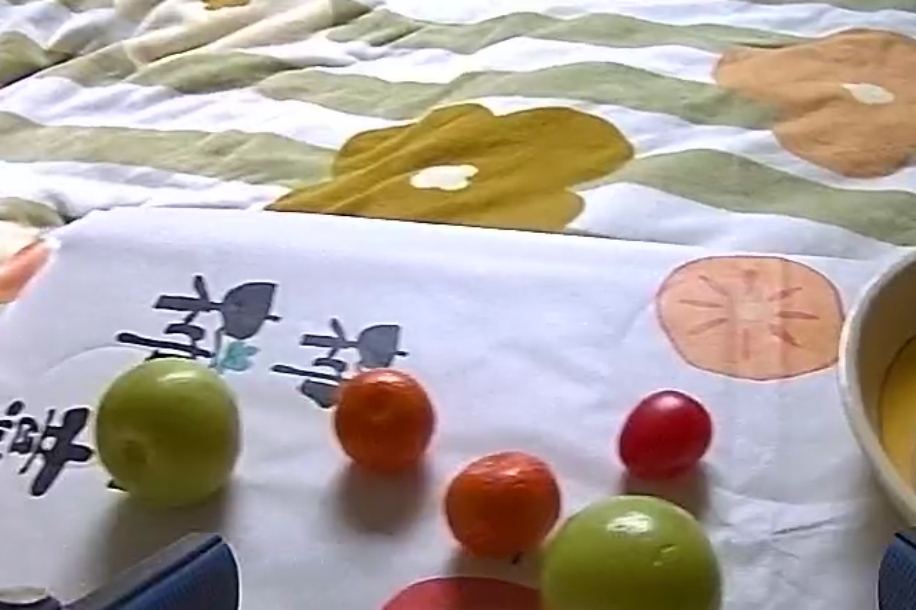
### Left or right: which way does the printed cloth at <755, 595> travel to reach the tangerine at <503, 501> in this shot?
left

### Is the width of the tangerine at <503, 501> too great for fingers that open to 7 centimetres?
nope

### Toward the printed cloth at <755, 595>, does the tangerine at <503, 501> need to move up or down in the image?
down

